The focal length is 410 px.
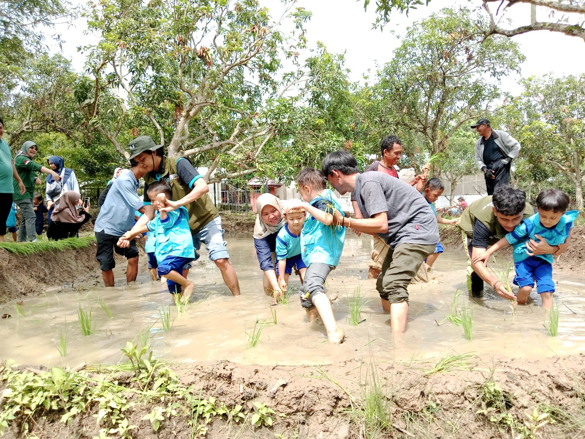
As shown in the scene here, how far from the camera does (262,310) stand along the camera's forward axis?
413 centimetres

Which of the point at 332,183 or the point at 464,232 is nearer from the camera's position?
the point at 332,183

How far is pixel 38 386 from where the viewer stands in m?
2.24

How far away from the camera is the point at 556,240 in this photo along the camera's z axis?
11.9 ft

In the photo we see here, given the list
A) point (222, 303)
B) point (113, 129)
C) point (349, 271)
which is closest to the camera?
point (222, 303)

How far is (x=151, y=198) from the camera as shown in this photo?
4.50 meters

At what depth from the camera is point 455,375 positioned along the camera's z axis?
2295mm

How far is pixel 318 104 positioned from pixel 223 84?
9.63 feet

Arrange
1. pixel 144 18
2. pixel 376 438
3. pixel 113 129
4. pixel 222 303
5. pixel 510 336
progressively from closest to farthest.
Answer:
pixel 376 438
pixel 510 336
pixel 222 303
pixel 144 18
pixel 113 129

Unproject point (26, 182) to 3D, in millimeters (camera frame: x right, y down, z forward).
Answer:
(-4833, -682, 7527)

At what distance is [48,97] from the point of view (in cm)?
1374

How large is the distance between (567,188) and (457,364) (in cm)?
2828

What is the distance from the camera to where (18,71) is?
42.1 ft

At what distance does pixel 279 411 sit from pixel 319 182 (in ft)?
6.69

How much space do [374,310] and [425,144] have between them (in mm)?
19053

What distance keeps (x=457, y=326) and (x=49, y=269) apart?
590 cm

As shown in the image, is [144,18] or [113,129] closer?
[144,18]

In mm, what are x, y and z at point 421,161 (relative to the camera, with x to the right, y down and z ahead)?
(5660, -2568, 18219)

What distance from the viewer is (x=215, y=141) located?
1304 cm

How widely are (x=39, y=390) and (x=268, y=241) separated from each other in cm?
289

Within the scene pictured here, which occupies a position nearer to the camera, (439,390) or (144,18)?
(439,390)

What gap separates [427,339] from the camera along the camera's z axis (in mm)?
3084

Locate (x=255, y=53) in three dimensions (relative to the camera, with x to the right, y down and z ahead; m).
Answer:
(-1.00, -4.49, 11.23)
